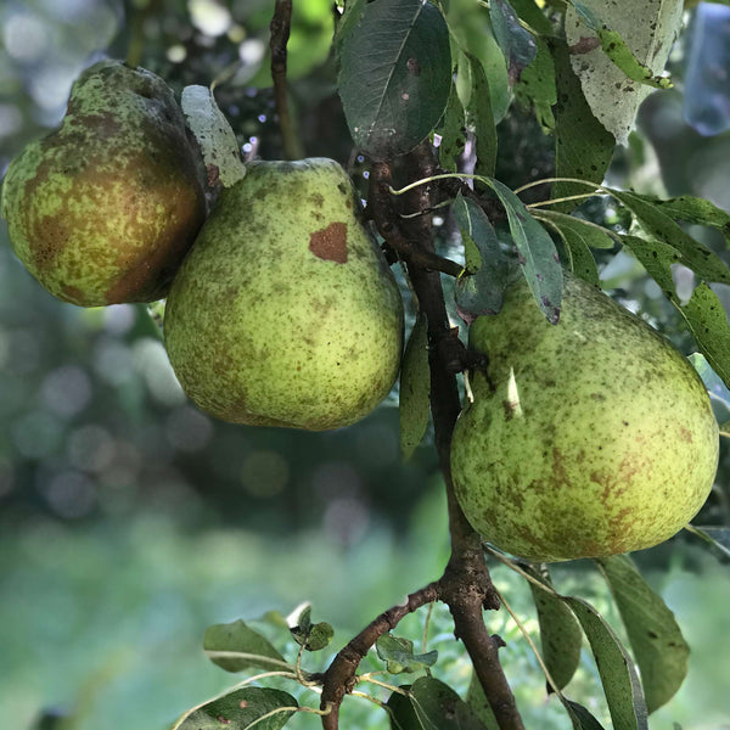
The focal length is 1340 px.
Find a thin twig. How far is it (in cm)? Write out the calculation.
Position in the image: (360, 649)
Endpoints: (323, 729), (431, 583)
Apparent size = sqrt((431 - 323)^2 + (729 - 583)^2) = 182 px
Actual size ≈ 5.7 cm
Distance from the camera = focal length * actual size / apparent size = 1340 * 5.7 / 182 = 42.0 cm
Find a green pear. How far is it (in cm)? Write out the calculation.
Position in the image: (580, 431)
Endpoints: (522, 278), (627, 550)
Apparent size = sqrt((627 - 522)^2 + (550 - 278)^2) = 292 px
Actual size ≈ 8.8 cm
Distance from the camera = focal length * actual size / apparent size = 1340 * 8.8 / 292 = 40.4 cm
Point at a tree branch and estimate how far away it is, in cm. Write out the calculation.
Position in the image: (443, 406)
Endpoints: (414, 153), (501, 728)
Apparent size = sqrt((501 - 414)^2 + (728 - 153)^2) = 582 px
Actual size ≈ 19.0 cm
Distance from the camera = focal length * actual size / apparent size = 1340 * 19.0 / 582 = 43.7 cm
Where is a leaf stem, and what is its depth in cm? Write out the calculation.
Position in the image: (561, 200)
Endpoints: (526, 207), (594, 194)
Apparent size = sqrt((594 - 526)^2 + (207 - 194)^2) = 69 px
Actual size ≈ 2.4 cm
Distance from the camera = focal length * actual size / apparent size = 1340 * 2.4 / 69 = 46.6 cm
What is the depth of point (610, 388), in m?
0.401
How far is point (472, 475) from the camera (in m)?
0.415
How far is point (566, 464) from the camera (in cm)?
39.5
